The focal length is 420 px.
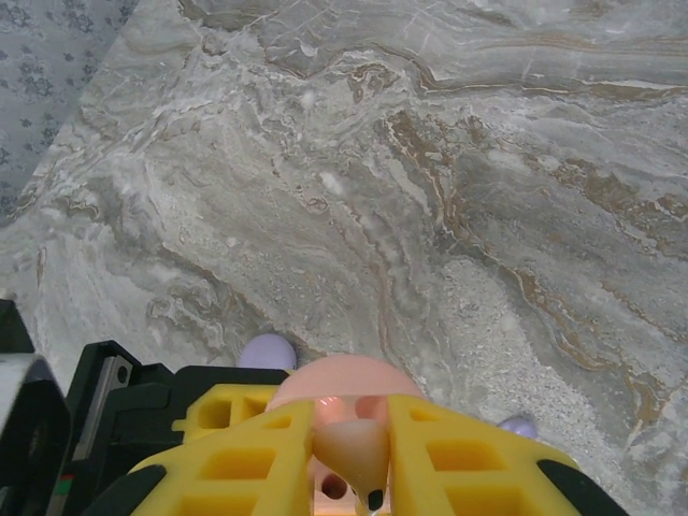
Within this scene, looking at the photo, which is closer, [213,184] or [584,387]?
[584,387]

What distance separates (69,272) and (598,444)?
0.53m

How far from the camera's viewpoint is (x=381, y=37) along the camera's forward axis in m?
0.44

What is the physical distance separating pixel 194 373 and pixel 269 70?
1.382 feet

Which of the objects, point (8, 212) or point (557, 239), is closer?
point (557, 239)

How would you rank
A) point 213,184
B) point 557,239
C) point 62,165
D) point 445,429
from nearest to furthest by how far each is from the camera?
1. point 445,429
2. point 557,239
3. point 213,184
4. point 62,165

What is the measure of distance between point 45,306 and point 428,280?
425 mm

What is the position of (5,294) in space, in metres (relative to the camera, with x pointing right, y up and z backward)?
(-0.405, -0.044, -0.494)

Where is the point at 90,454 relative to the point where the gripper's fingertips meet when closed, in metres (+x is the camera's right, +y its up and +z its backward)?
(-0.079, -0.025, -0.034)

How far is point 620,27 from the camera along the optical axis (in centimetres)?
35.6

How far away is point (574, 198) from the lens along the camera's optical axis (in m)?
0.32

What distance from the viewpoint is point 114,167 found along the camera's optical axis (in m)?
0.51

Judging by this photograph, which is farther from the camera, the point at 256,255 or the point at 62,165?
the point at 62,165

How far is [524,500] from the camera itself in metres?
0.06

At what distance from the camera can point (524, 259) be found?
0.32m

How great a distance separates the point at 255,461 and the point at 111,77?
2.165 ft

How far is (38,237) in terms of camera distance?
20.17 inches

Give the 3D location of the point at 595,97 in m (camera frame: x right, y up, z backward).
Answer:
(0.205, 0.132, -0.342)

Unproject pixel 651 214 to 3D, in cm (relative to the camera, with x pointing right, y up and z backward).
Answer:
(22.0, 3.1, -29.9)

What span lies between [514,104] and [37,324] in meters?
0.54

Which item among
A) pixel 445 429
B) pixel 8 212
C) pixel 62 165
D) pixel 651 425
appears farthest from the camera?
pixel 8 212

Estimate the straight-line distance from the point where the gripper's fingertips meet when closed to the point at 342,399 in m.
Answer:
0.004

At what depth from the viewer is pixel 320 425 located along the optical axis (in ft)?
0.29

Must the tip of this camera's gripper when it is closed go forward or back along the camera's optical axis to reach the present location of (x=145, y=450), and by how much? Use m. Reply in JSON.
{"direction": "forward", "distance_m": 0.036}

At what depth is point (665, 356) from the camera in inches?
10.55

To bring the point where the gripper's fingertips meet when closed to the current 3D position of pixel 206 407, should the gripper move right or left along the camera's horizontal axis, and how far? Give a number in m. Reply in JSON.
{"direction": "left", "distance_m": 0.046}

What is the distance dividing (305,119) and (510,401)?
1.061 feet
